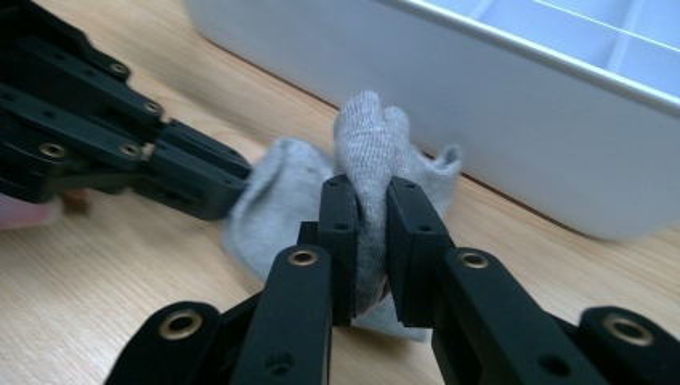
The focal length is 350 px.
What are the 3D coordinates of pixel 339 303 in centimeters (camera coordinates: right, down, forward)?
(0.0, 2.4, 7.4)

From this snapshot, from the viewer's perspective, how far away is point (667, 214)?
0.429 feet

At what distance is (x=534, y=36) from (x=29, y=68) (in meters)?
0.224

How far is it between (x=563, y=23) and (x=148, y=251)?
0.224 meters

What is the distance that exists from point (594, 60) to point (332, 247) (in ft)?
0.599

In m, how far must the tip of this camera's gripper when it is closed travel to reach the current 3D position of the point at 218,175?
0.067

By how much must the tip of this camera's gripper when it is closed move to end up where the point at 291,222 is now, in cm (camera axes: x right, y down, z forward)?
(-2.8, 0.6, 2.8)

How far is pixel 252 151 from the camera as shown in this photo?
0.598 feet

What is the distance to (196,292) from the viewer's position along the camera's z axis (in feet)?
0.465

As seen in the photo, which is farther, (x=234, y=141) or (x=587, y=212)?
(x=234, y=141)

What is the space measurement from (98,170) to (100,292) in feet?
0.186

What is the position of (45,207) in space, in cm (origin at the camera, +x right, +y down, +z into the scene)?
(-9.7, 0.5, 11.4)

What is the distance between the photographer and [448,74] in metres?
0.139

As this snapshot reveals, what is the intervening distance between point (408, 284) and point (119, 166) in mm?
103

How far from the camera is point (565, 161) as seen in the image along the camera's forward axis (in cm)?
13.7

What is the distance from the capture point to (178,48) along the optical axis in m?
0.224

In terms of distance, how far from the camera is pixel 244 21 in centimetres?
18.9

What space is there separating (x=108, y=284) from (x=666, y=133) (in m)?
0.207

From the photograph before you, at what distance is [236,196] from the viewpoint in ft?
0.469

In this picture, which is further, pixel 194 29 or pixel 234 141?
pixel 194 29

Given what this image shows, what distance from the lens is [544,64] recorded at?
114 mm

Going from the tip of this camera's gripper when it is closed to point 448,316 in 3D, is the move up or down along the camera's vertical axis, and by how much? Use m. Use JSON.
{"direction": "down", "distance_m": 0.018}

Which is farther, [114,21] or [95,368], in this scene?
[114,21]

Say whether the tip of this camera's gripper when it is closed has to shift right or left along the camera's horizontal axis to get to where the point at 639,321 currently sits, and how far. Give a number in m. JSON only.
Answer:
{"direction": "right", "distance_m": 0.038}

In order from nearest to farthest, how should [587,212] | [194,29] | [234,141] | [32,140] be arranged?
[32,140] < [587,212] < [234,141] < [194,29]

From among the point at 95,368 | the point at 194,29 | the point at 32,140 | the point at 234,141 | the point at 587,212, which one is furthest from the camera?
the point at 194,29

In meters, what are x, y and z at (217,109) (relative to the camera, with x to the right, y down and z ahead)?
(-0.069, -0.047, 0.197)
